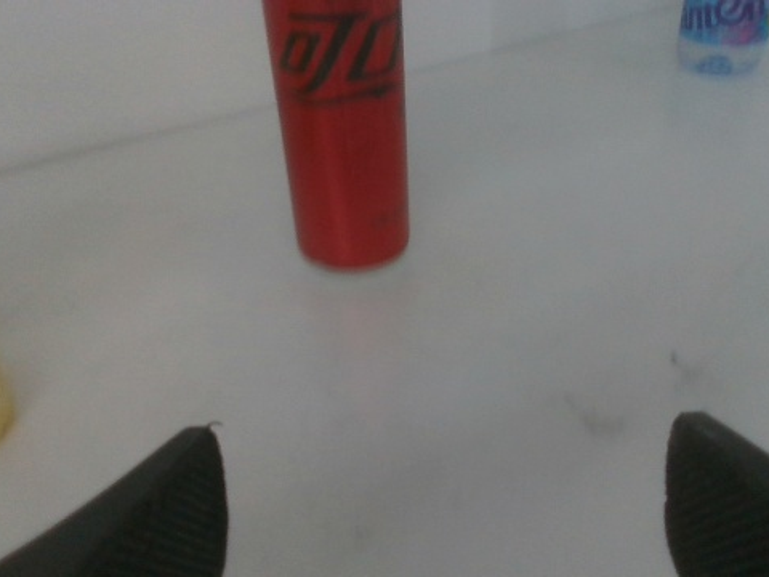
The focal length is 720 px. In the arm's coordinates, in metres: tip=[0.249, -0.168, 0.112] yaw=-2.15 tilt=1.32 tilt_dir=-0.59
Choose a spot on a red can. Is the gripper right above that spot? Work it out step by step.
Red can: pixel (342, 130)
Going straight down, the gripper lands: below the picture
Offset right in the picture ≈ -0.033 m
Offset up in the picture ≈ 0.203 m
Picture right, in the arm's axes = (cos(yaw), sin(yaw)) = (cos(-2.15), sin(-2.15)) = (-0.547, -0.837)
Picture up, in the arm's axes = (-sin(yaw), cos(yaw)) = (0.837, -0.547)
Move = offset right · picture right + offset up · picture up = -0.033 · (-0.547, -0.837) + 0.203 · (0.837, -0.547) = (0.188, -0.083) m
Goal = tip + move = (0.249, -0.168) + (0.188, -0.083) = (0.437, -0.251) m
Distance to move = √(0.188² + (-0.083)²) = 0.206 m
Lined up (within 0.02 m)? 0.206 ≥ 0.02, so no
